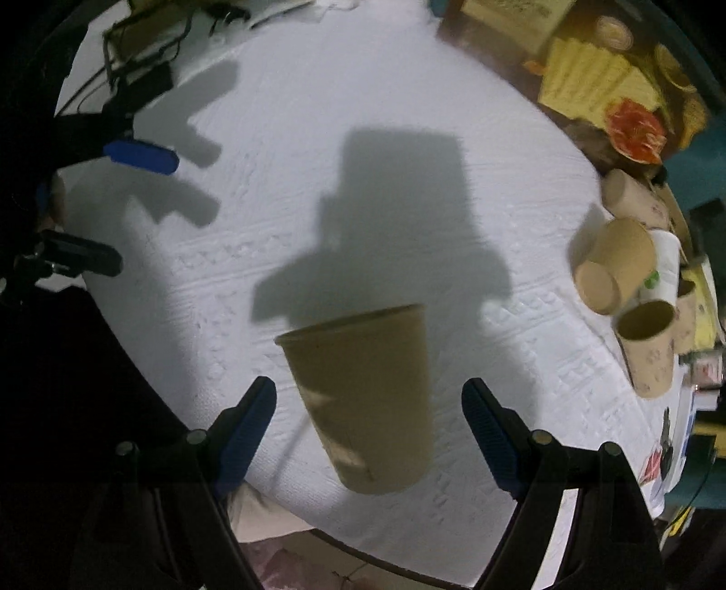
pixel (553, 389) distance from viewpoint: 180 mm
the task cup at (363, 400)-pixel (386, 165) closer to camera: The task cup at (363, 400)
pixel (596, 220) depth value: 218 mm
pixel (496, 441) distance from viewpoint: 79 mm
